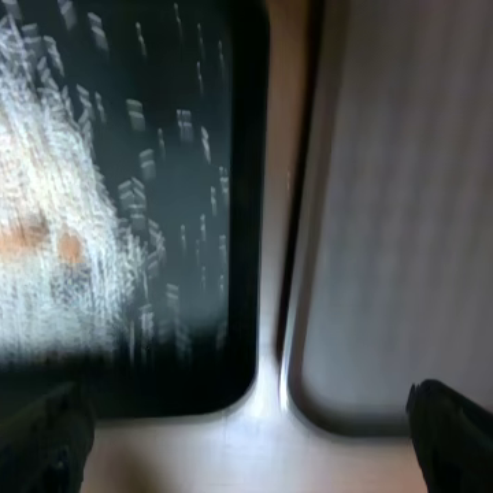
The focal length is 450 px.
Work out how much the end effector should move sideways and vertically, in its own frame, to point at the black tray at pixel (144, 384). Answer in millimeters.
In the gripper's own frame, pointing the fingers straight at the black tray at pixel (144, 384) calls for a shift of 50 millimeters to the left and 85 millimeters down.
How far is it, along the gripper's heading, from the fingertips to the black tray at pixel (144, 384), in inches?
In the gripper's forward direction, the gap from the tips to the black tray at pixel (144, 384) measures 3.8 inches.
